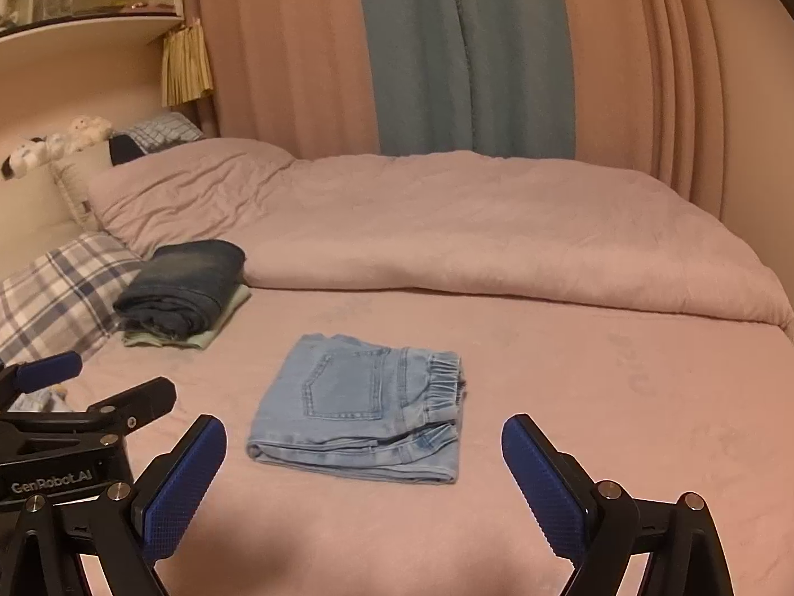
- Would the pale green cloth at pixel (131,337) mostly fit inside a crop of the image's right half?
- no
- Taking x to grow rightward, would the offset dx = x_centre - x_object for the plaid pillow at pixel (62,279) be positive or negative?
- positive
